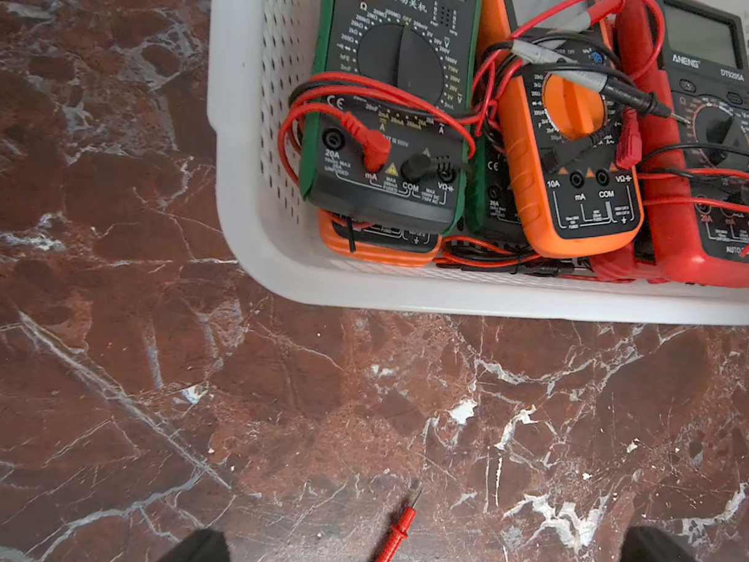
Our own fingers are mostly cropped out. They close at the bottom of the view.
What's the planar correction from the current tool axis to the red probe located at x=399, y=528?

1.5 centimetres left, then 14.6 centimetres down

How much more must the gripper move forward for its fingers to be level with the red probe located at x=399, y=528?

11.7 centimetres

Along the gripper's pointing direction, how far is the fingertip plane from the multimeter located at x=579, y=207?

17.5 centimetres

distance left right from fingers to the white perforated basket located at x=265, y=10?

6.7 centimetres left

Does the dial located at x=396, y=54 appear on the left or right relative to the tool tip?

Left

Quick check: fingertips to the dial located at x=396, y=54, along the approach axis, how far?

17.0 centimetres

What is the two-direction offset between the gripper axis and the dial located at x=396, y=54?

1.3 centimetres left, then 10.4 centimetres up

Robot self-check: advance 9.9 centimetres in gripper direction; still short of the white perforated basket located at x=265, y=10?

Yes

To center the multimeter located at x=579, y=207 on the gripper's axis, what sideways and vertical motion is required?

9.0 centimetres right, then 3.4 centimetres up

